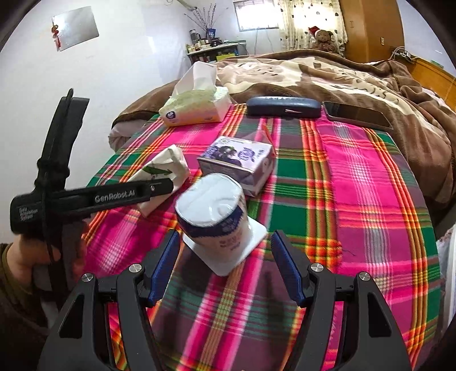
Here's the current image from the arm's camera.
### If depth is the z coordinate along the optical axis, pointing away from the lens, is the depth of the yogurt cup lower than that of the tissue pack? Answer in JSON.
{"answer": "yes"}

### Suppose the lens is sharp at the distance of the tissue pack. Is the yogurt cup blurry from being behind the focus or in front of the focus? Answer in JSON.
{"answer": "in front of the focus"}

